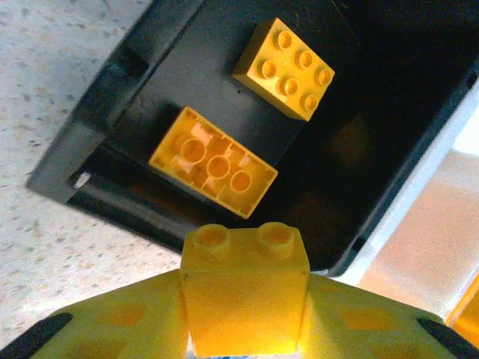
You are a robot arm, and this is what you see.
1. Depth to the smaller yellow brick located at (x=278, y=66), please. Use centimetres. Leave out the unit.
14.9
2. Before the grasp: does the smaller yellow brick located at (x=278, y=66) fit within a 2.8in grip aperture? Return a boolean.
True
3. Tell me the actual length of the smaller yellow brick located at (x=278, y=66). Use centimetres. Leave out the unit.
5.0
